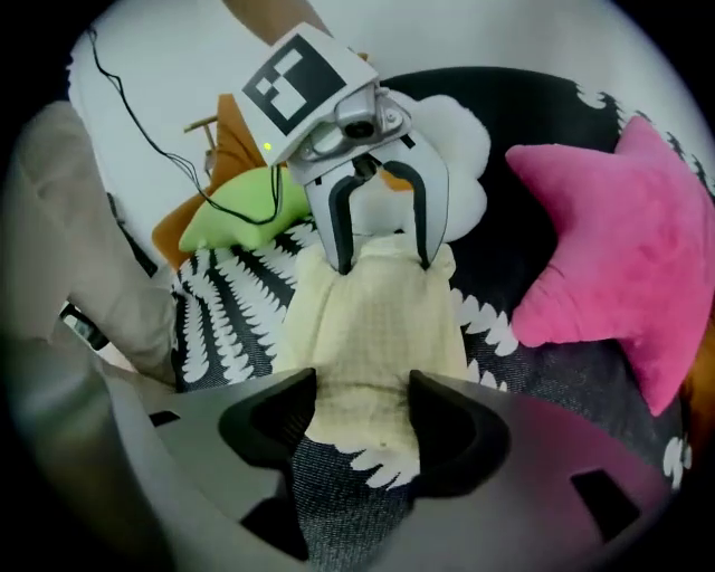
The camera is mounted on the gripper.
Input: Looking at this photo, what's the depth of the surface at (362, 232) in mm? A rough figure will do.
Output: 274
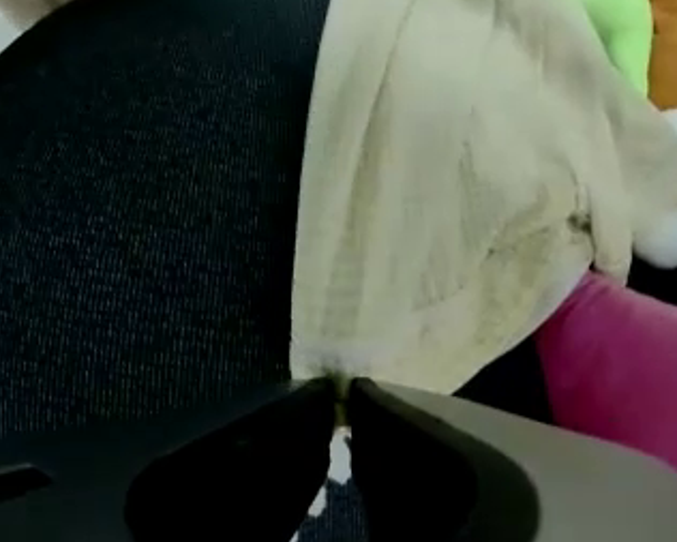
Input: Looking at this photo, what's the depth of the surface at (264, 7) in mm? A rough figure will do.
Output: 142
